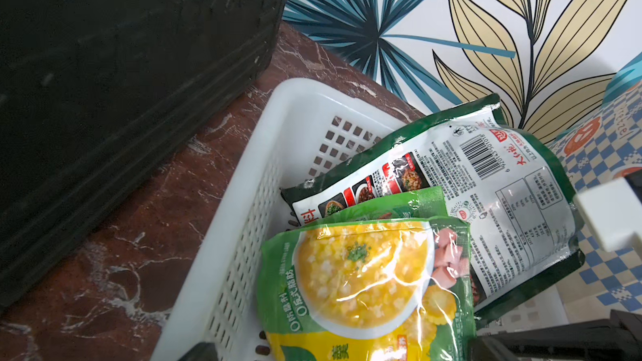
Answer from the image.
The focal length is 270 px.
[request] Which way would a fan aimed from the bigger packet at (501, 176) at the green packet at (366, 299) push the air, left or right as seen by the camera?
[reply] Left
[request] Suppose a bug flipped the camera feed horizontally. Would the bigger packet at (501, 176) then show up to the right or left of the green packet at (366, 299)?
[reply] Left
